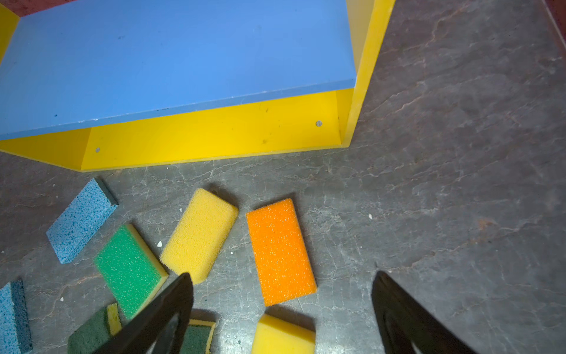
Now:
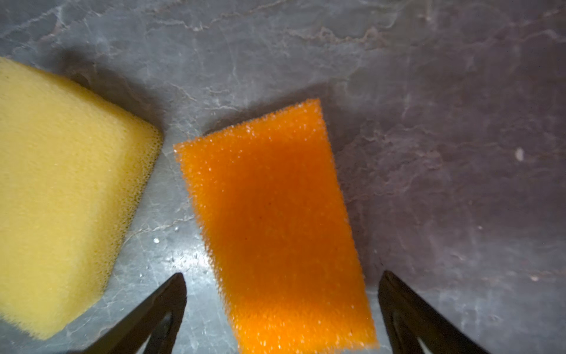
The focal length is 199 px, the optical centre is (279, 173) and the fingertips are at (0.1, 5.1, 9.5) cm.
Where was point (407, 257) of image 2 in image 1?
[333, 260]
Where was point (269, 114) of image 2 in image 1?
[275, 202]
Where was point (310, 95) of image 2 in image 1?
[290, 196]
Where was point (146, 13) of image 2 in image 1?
[238, 171]
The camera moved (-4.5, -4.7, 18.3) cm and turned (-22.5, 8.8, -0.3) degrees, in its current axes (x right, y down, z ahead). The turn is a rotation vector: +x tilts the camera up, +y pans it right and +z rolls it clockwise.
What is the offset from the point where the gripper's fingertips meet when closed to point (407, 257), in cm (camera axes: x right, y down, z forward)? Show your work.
Match in image 1: (333, 260)
Lens distortion: small
Without the rotation = (333, 260) rotated by (22.5, -8.8, 0.3) degrees = (298, 176)
Shift in x = 298 − 407 = -109 px
Pixels from centre = 298 − 279 = 19 px
Depth = (focal length × move right − pixels from centre × move ahead) ÷ shift = (199 × (-4.5) − 19 × 18.3) ÷ (-109) = (-895.5 − 347.7) ÷ (-109) = -1243.2 ÷ (-109) = 11.4 cm
Right of the camera ≈ 7.4 cm
Down from the camera ≈ 4.5 cm
From the fingertips = (right, down, depth) − fingertips = (7.4, 4.5, 11.4) − (0.1, 5.1, 9.5) = (7.3, -0.6, 1.9) cm
Would the fingertips close on that exact spot? no
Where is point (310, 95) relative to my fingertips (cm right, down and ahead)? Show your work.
Match in image 1: (290, 196)
Lens distortion: small
Without the rotation = (290, 196) rotated by (22.5, -8.8, 0.3) degrees = (259, 116)
Shift in x = 259 − 310 = -51 px
Pixels from centre = 259 − 279 = -20 px
Depth = (focal length × move right − pixels from centre × move ahead) ÷ shift = (199 × (-4.5) − (-20) × 18.3) ÷ (-51) = (-895.5 − (-366)) ÷ (-51) = -529.5 ÷ (-51) = 10.4 cm
Right of the camera ≈ 1.6 cm
Down from the camera ≈ -3.8 cm
From the fingertips = (right, down, depth) − fingertips = (1.6, -3.8, 10.4) − (0.1, 5.1, 9.5) = (1.5, -8.9, 0.9) cm
Would the fingertips close on that exact spot? no
